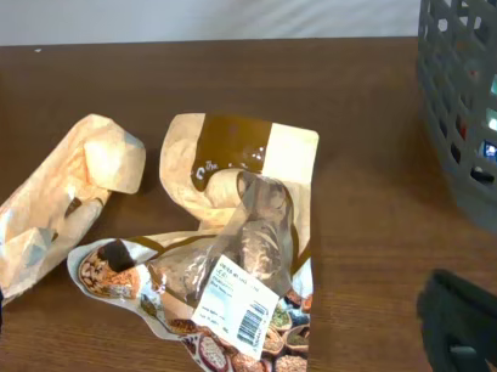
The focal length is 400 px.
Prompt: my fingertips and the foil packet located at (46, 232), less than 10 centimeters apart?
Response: no

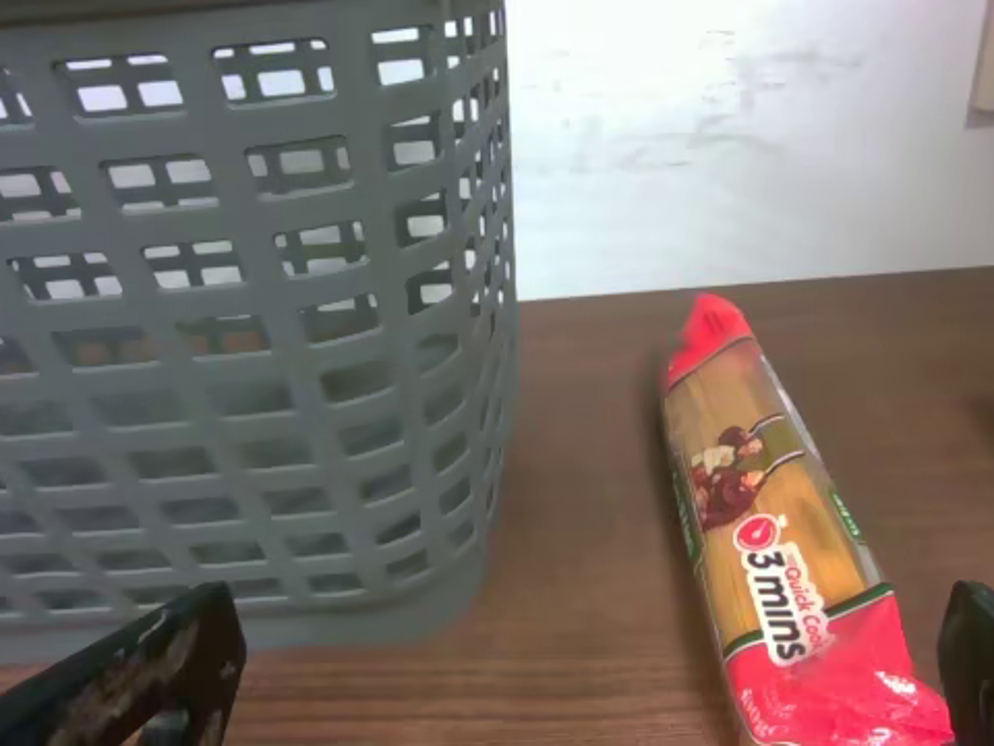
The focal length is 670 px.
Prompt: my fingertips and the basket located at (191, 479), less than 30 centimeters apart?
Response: yes

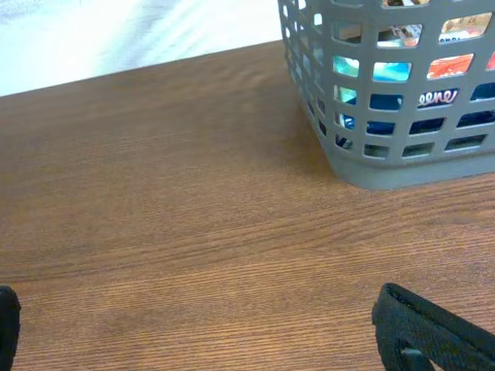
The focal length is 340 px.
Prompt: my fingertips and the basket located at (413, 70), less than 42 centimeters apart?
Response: yes

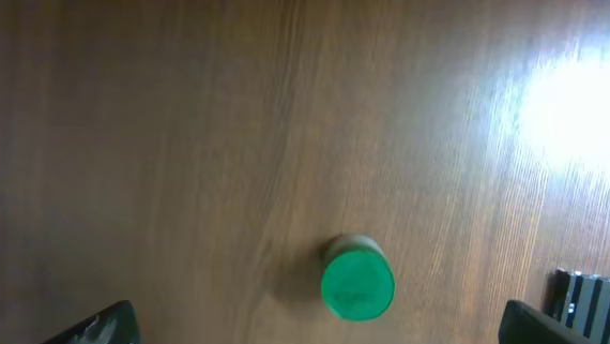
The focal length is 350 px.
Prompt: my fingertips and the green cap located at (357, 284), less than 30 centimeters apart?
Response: yes

